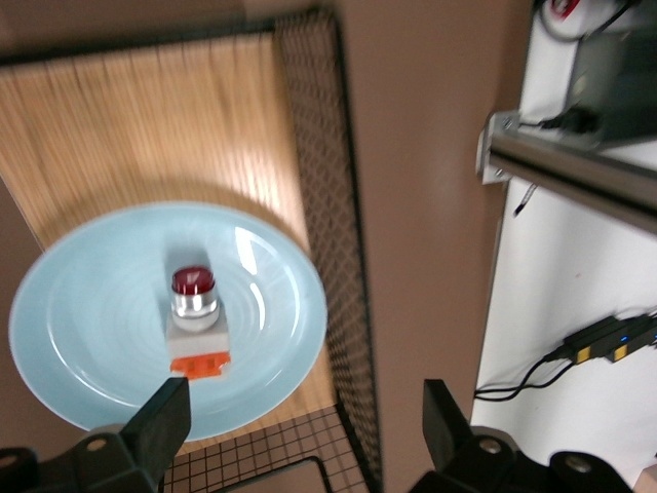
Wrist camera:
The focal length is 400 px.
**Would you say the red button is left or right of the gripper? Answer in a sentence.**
With the gripper as reference, the red button sits to the left.

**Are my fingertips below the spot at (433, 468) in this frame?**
No.

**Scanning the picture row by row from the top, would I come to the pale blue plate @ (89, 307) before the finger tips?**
Yes.

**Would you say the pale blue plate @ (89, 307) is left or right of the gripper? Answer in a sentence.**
With the gripper as reference, the pale blue plate sits to the left.

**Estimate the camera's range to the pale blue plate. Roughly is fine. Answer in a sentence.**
Seen from the camera, the pale blue plate lies at a depth of 0.25 m.

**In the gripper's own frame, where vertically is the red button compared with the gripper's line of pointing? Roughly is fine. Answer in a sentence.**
In the eye-in-hand camera, the up/down gap between the gripper's aim and the red button is 0.04 m up.

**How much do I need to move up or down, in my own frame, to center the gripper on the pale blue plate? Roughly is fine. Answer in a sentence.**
According to the wrist camera, the pale blue plate sits relative to the claw's center line at 0.02 m up.

